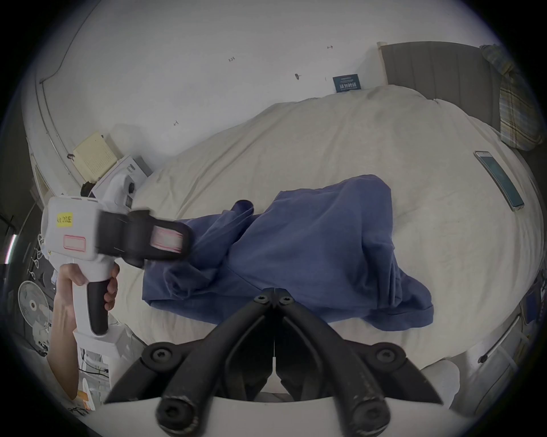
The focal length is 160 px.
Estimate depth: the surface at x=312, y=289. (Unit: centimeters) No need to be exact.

13

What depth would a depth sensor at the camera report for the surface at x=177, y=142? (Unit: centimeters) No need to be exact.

115

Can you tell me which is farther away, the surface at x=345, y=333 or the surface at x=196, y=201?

surface at x=196, y=201

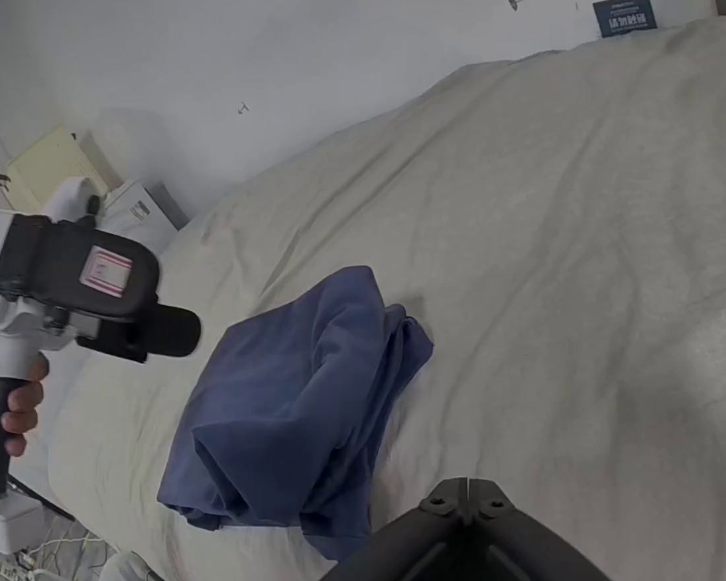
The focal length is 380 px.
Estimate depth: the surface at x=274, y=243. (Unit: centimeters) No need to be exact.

62

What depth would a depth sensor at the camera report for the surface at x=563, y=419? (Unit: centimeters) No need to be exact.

17

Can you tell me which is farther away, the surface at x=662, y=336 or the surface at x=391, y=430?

surface at x=391, y=430

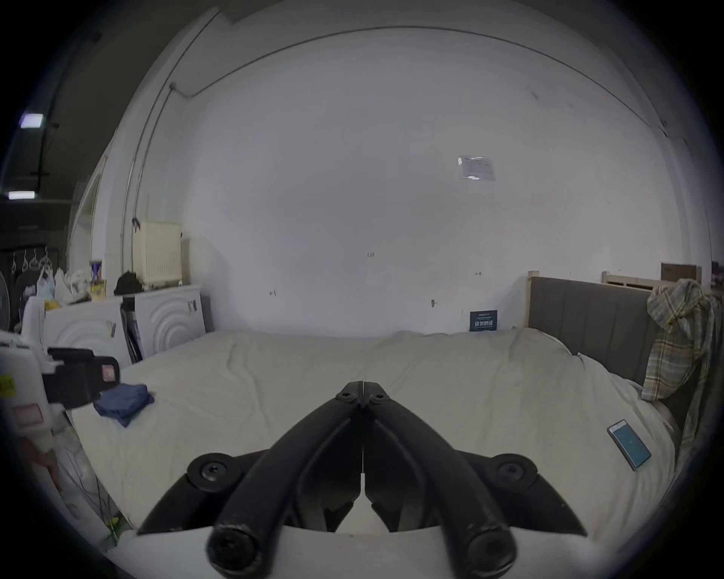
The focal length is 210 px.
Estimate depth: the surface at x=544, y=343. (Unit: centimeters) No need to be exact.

70

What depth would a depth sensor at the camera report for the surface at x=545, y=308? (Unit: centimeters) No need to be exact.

81

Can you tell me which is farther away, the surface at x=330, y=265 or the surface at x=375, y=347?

surface at x=330, y=265

